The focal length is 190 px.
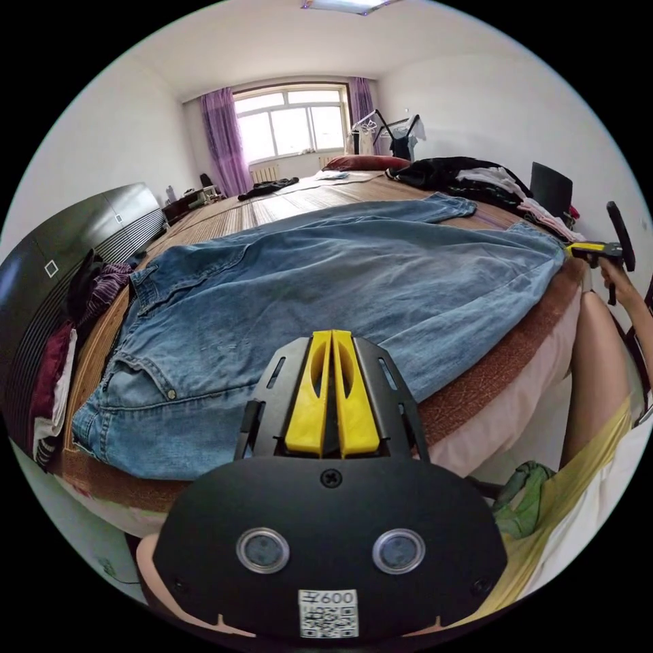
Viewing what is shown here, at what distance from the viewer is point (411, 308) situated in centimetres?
21.4

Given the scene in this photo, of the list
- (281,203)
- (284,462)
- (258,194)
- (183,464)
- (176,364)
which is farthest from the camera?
(258,194)

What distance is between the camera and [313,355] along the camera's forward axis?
0.104m

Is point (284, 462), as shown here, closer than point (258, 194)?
Yes

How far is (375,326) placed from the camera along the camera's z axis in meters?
0.202

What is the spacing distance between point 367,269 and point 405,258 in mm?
76

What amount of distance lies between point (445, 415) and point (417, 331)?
0.089m

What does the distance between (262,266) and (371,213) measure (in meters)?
0.303

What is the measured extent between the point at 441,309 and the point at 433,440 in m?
0.148

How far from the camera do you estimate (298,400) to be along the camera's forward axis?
7.9 centimetres

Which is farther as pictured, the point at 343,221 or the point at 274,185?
the point at 274,185

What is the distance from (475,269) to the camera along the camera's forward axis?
0.260 metres

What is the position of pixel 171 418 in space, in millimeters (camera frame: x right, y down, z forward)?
(-153, 82, 138)

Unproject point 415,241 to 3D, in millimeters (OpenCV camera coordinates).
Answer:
(161, -175, 319)

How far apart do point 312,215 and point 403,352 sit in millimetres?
410

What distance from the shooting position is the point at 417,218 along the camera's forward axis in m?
0.433

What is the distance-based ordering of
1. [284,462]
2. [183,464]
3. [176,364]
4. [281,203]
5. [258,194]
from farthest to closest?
[258,194] > [281,203] > [176,364] > [183,464] > [284,462]

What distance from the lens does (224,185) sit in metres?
2.811

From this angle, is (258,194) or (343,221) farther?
(258,194)

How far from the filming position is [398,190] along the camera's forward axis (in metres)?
0.690

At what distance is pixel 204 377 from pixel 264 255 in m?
0.233

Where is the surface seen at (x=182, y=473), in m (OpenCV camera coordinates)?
(-0.125, 0.119, 0.107)

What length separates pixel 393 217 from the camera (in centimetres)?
42.3
